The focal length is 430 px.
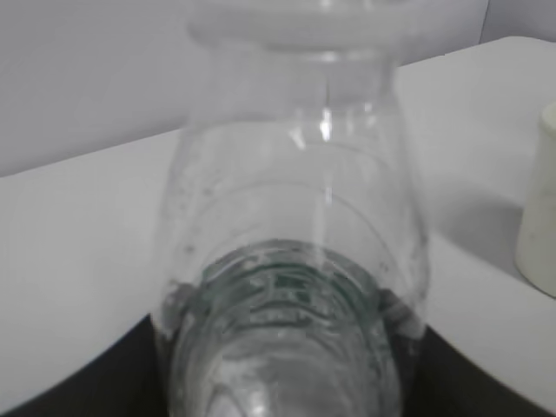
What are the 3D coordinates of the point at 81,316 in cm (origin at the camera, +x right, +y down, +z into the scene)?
(-9.5, 5.9, 20.7)

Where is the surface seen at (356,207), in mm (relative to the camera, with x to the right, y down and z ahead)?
(53, 9, 289)

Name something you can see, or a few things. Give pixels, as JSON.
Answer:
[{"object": "bottle", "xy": [287, 243]}]

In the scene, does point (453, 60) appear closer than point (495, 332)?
No

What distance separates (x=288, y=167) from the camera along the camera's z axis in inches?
12.97

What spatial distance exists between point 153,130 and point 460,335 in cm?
30.8

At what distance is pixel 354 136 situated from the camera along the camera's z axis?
380 millimetres

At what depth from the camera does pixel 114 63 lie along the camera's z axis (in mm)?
348

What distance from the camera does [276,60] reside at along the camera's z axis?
447 millimetres

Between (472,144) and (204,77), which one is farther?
(204,77)

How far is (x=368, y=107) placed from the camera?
1.429 ft

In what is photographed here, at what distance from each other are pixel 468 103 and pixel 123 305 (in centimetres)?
39.0

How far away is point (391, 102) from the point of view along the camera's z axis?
44.9 centimetres

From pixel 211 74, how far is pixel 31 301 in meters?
0.264

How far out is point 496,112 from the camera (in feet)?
1.399

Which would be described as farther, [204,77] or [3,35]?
[204,77]

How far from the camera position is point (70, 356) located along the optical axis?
18.8 cm

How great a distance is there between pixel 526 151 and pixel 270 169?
212mm
